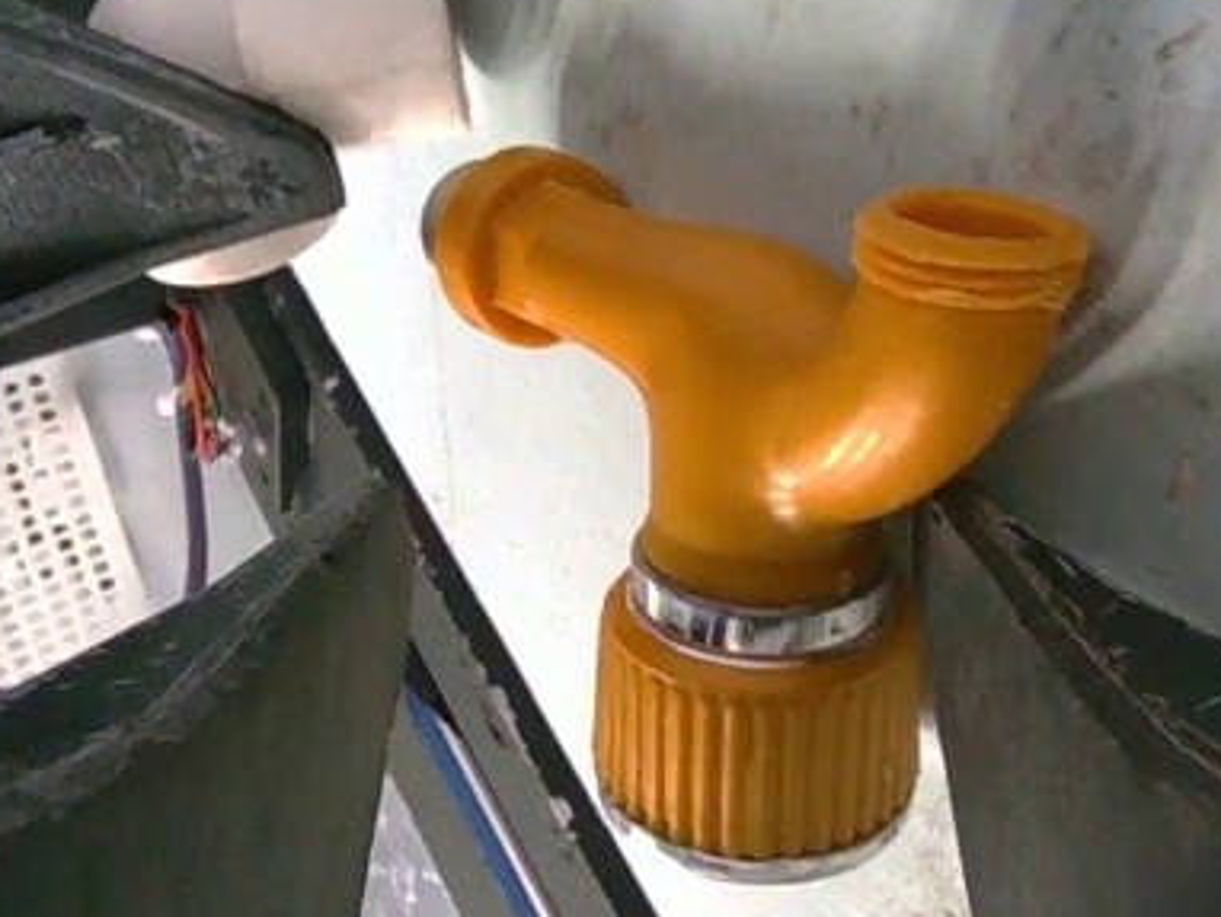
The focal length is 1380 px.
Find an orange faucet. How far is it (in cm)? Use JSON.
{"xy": [826, 385], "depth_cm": 12.9}
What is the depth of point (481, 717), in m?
0.33
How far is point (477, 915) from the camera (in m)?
0.37
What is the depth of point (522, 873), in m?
0.34
